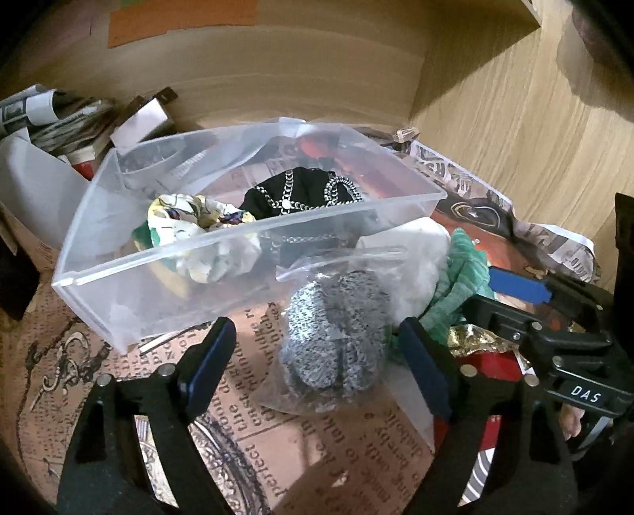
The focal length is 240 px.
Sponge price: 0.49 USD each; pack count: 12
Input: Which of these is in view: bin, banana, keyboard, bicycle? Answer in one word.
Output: Bin
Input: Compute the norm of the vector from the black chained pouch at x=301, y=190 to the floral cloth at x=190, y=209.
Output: 10.7 cm
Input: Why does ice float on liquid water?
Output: Ice floats because it is less dense than liquid water.
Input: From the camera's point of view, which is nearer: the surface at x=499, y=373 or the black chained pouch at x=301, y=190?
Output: The surface at x=499, y=373
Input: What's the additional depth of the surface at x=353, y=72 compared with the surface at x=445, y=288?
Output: 17.5 cm
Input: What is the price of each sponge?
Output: 0.49 USD
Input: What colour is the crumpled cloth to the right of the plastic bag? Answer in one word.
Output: Green
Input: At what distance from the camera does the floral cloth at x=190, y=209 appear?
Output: 13.4 cm
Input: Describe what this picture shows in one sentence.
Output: Black gripper fingers are in front of a clear plastic bin holding bunched fabrics, with a bagged grey fuzzy item and other cloths beside it on a surface covered in printed paper.
